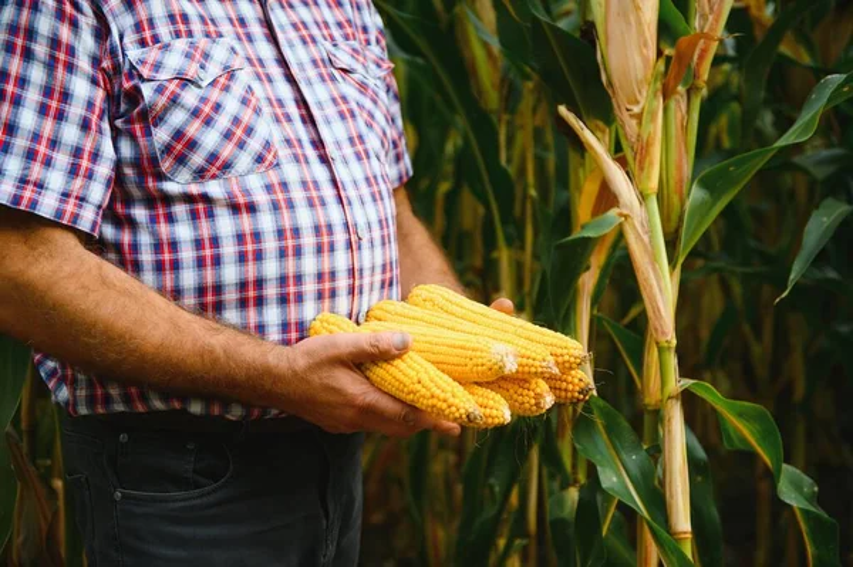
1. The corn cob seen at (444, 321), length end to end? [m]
Estimated 0.18 metres.
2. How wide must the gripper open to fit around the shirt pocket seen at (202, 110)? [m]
My estimate is 0.11 metres.
